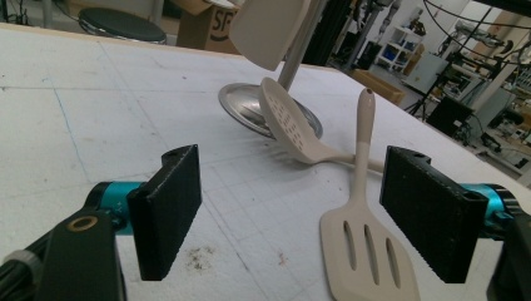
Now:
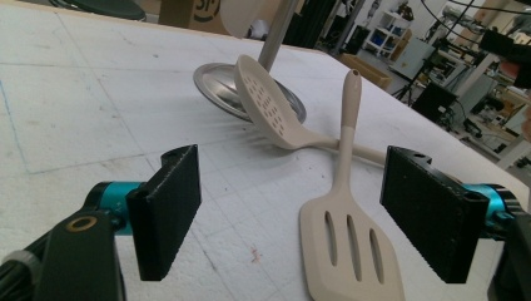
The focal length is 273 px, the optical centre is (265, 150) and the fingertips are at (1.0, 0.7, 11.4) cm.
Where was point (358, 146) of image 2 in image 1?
[373, 160]
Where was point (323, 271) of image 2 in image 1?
[344, 274]
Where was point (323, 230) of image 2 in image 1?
[342, 237]
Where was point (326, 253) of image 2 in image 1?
[345, 259]
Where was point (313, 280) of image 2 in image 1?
[335, 282]
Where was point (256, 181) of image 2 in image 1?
[279, 192]
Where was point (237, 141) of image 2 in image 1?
[260, 155]
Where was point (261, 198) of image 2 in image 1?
[284, 208]
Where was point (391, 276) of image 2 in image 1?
[407, 282]
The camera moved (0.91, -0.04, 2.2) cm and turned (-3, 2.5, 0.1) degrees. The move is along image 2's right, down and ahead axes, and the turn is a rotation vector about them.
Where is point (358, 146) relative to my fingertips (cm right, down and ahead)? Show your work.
In image 1: (373, 160)
Lens distortion: small
Without the rotation = (373, 160) rotated by (3, -2.5, -0.1) degrees = (359, 145)
Shift in x = 359 - 358 = 1 px, too small to triangulate
Estimated depth ~ 30.3 cm
Right of the camera = (x - centre x) * depth / focal length = (358 - 265) * 30.3 / 273 = 10.3 cm
Down from the camera = (y - centre y) * depth / focal length = (146 - 150) * 30.3 / 273 = -0.4 cm
Offset = (right, down, depth) - fingertips = (10.3, -0.4, 30.3) - (1.0, 0.7, 11.4) = (9.3, -1.1, 18.9) cm
Is that point where the fingertips would close? no
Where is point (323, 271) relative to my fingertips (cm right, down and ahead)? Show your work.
In image 1: (344, 274)
Lens distortion: small
Without the rotation = (344, 274) rotated by (3, -2.5, -0.1) degrees = (330, 256)
Shift in y = 256 - 271 = -15 px
Pixels from centre = 256 - 150 = 106 px
Depth = (focal length * move down - pixels from centre * move ahead) / shift = (273 * (-0.04) - 106 * 2.2) / (-15) = (-10.92 - 233.2) / (-15) = -244.12 / (-15) = 16.3 cm
Right of the camera = (x - centre x) * depth / focal length = (323 - 265) * 16.3 / 273 = 3.5 cm
Down from the camera = (y - centre y) * depth / focal length = (271 - 150) * 16.3 / 273 = 7.2 cm
Offset = (right, down, depth) - fingertips = (3.5, 7.2, 16.3) - (1.0, 0.7, 11.4) = (2.5, 6.5, 4.9) cm
Is that point where the fingertips would close? no
